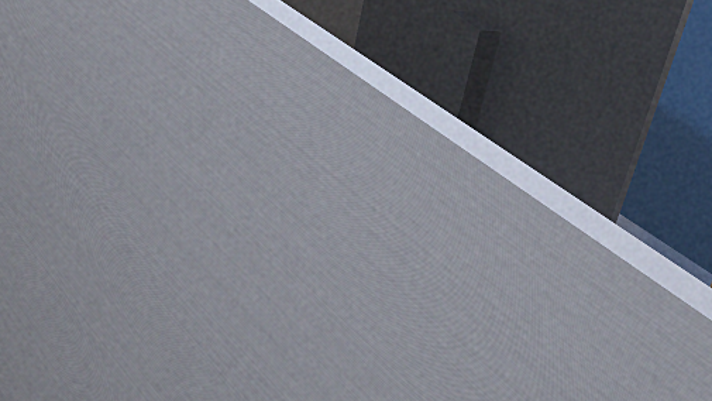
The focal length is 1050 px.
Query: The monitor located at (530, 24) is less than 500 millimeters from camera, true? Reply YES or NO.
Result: NO
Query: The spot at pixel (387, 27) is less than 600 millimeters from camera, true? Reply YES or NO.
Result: NO
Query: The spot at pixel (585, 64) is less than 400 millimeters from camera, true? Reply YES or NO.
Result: NO
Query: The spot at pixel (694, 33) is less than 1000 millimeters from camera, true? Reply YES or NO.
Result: NO
